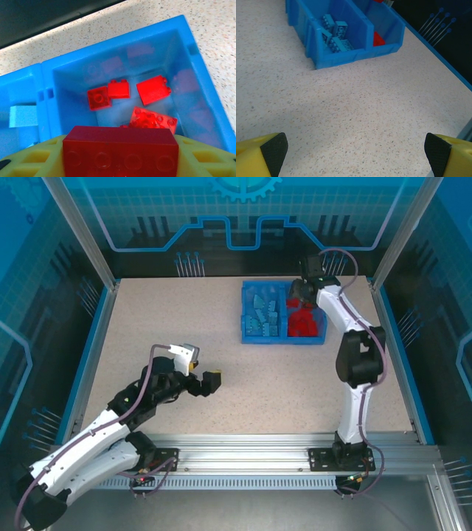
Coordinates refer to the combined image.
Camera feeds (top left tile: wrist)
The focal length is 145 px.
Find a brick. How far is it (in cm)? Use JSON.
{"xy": [120, 148], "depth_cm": 7.3}
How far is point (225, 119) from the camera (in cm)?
11.4
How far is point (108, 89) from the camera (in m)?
0.217
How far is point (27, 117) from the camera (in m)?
0.224
